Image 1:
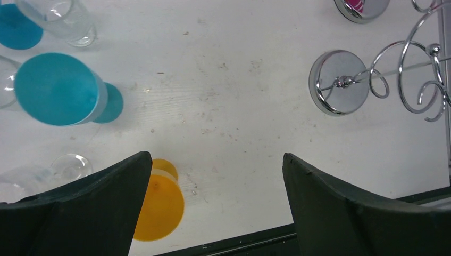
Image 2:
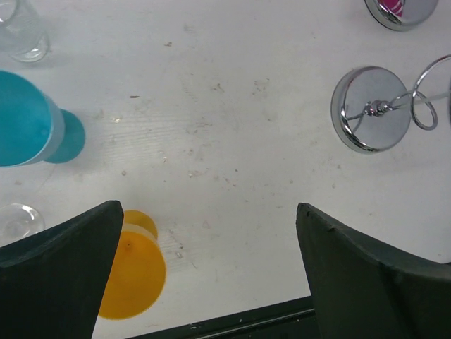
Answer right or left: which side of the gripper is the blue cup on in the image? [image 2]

left

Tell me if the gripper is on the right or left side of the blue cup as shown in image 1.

right

